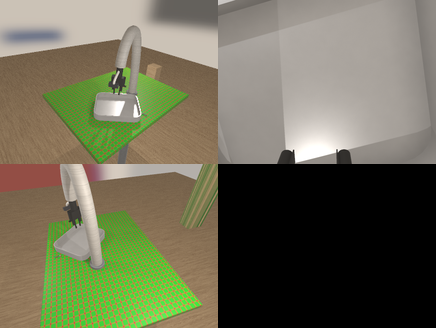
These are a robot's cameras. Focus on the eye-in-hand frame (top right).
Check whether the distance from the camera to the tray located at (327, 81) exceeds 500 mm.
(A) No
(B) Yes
A
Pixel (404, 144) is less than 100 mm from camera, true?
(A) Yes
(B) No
B
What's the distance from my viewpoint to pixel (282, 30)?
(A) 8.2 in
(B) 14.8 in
A
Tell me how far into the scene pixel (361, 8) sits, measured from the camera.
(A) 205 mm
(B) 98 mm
A
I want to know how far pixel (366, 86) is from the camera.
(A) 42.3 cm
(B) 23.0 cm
B
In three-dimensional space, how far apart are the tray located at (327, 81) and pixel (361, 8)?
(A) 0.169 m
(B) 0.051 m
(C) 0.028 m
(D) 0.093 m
D
